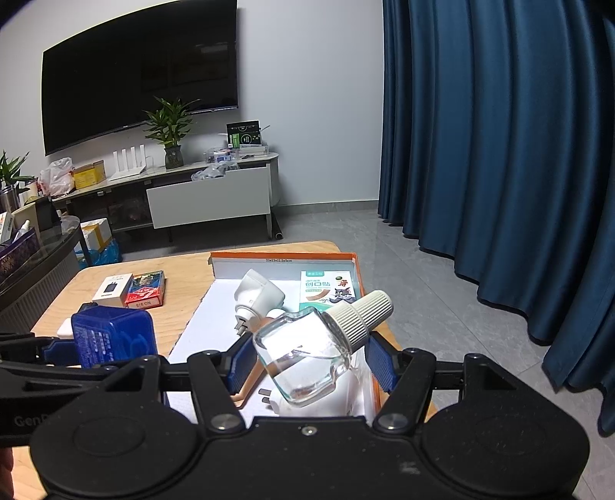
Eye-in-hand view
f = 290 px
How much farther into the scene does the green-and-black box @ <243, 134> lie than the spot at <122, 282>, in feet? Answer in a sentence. My estimate is 3.4 feet.
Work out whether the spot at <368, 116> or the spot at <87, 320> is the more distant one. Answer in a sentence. The more distant is the spot at <368, 116>.
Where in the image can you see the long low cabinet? <207, 198>
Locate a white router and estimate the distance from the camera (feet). <128, 173>, 4.3 feet
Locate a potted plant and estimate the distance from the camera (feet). <168, 130>, 3.9 feet
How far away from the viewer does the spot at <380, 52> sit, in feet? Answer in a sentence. It's roughly 4.3 feet from the lens.
